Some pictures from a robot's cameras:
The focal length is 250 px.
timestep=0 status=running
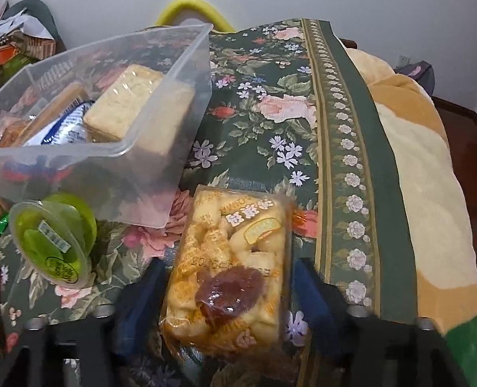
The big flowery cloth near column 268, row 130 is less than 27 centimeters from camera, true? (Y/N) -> Y.
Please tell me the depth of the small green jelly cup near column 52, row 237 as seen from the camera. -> 9.4 centimeters.
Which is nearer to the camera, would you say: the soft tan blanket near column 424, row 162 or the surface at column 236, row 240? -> The surface at column 236, row 240.
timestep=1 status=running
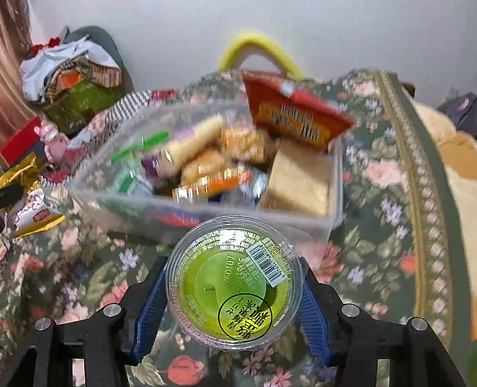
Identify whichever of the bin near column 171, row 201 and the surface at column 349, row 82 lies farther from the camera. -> The surface at column 349, row 82.
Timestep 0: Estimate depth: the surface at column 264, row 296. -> 8.4 centimeters.
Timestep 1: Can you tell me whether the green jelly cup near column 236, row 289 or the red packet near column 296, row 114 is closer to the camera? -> The green jelly cup.
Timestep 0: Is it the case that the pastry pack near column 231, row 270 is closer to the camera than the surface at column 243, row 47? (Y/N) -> Y.
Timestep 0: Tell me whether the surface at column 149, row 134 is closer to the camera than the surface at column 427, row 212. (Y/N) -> Y.
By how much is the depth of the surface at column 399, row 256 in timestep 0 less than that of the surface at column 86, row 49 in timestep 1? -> 101.8 centimeters.
